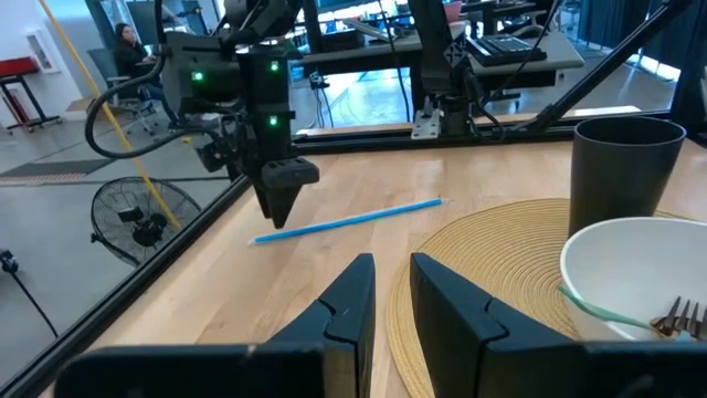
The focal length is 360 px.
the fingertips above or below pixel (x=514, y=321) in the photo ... above
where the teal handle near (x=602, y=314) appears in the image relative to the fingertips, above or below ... below
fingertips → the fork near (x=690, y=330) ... 29 centimeters
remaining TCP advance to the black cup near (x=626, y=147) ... 18 centimeters
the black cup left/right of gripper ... right
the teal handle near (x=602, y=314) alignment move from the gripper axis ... 14 centimeters to the right, 8 centimeters down
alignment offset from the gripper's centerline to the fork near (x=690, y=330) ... 24 centimeters to the right, 12 centimeters down
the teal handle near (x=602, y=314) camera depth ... 21 centimeters
